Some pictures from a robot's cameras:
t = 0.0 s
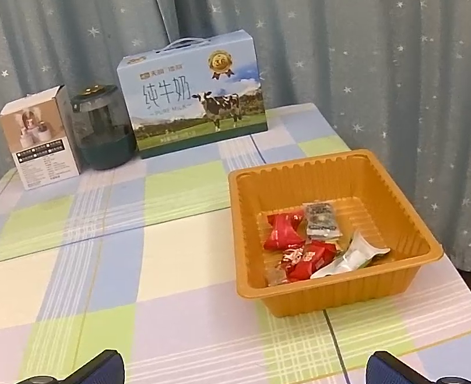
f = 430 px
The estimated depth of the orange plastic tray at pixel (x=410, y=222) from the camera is 47 centimetres.
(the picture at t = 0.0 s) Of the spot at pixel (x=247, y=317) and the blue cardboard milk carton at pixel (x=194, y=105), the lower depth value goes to the spot at pixel (x=247, y=317).
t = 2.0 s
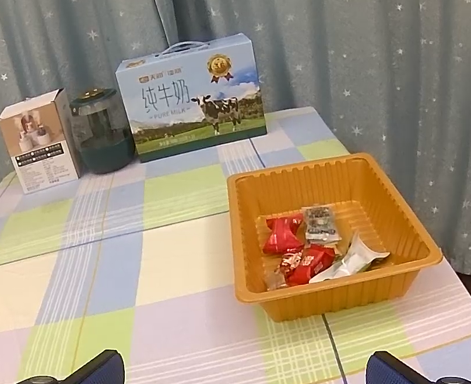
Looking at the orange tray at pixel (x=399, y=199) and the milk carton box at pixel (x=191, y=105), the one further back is the milk carton box.
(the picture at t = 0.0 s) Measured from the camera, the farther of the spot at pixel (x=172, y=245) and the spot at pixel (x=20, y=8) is the spot at pixel (x=20, y=8).
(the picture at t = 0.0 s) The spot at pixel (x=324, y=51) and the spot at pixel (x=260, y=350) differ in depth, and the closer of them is the spot at pixel (x=260, y=350).
